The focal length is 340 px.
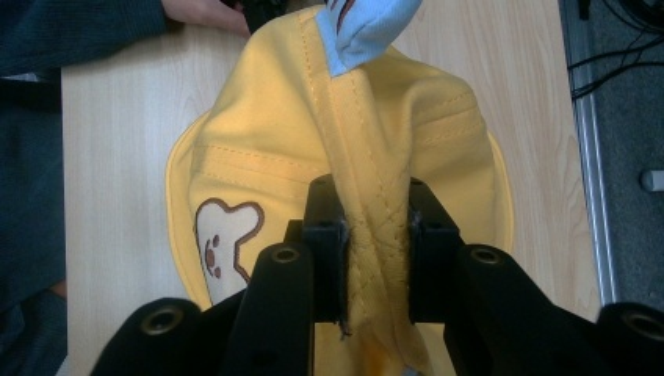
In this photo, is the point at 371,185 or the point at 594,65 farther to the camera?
the point at 594,65

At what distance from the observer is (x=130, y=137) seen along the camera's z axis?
1.165 feet

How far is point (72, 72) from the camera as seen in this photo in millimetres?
353

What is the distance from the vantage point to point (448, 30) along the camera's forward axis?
0.421 m

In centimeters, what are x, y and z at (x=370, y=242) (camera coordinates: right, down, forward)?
(1.0, 1.4, 8.5)

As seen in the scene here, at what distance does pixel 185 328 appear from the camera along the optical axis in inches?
2.18

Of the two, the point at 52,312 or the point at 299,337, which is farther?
the point at 52,312

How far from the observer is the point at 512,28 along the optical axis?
0.434 metres

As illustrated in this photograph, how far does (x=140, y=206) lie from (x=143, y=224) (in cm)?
2.0

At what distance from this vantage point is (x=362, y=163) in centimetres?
8.5

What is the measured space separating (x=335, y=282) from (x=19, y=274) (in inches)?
17.38

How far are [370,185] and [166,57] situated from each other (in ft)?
1.204

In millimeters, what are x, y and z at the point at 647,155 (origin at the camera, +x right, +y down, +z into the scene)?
(1101, -110, 1178)

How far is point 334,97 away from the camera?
0.086 m

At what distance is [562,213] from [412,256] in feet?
1.436

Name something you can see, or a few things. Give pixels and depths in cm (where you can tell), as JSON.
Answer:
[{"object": "light blue tag", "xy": [364, 27]}, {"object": "hat", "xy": [376, 235], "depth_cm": 8.5}]

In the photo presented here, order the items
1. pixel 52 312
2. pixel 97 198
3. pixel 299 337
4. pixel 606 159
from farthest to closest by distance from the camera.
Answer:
1. pixel 606 159
2. pixel 52 312
3. pixel 97 198
4. pixel 299 337

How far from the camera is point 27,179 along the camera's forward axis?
36.4 centimetres
